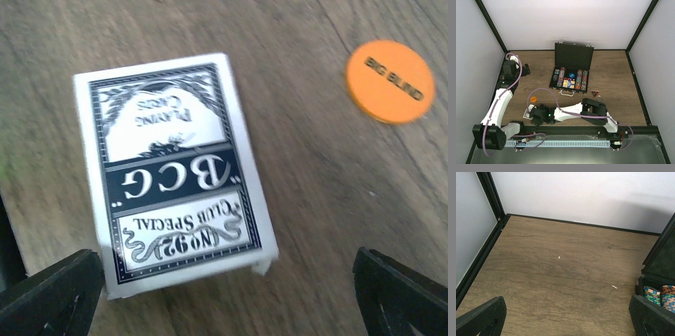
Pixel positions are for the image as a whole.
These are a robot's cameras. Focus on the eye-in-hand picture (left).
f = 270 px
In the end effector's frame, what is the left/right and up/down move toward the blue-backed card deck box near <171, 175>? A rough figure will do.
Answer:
Left by 2 centimeters and up by 2 centimeters.
